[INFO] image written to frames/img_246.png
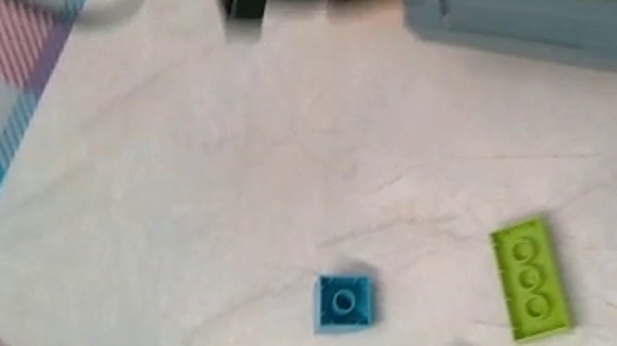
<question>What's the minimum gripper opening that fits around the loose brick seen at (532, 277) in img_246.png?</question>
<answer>3.4 cm</answer>
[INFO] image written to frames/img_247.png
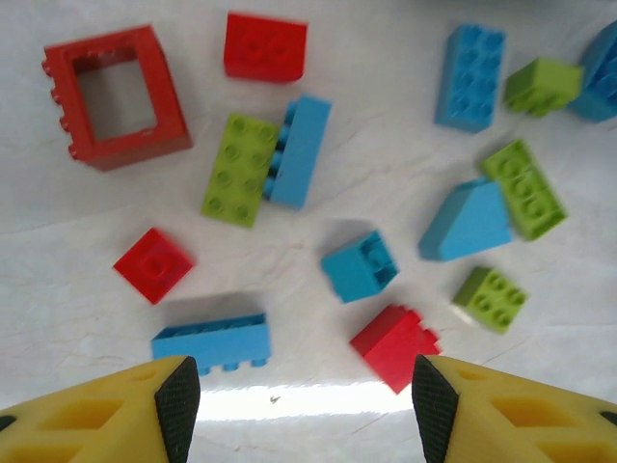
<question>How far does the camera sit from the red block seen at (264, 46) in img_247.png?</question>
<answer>22.3 cm</answer>
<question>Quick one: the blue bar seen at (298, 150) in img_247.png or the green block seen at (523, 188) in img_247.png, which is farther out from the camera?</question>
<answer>The green block</answer>
